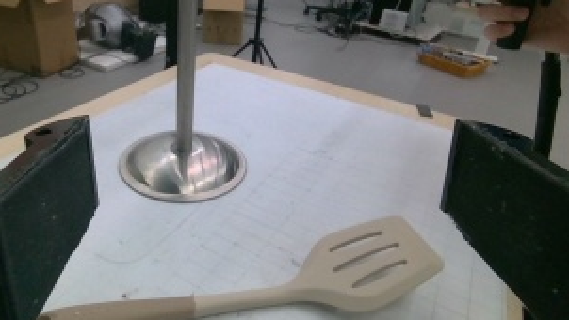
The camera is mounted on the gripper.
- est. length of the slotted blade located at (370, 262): 4.0 inches
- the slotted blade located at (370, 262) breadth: 2.8 inches
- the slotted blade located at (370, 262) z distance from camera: 12.6 inches
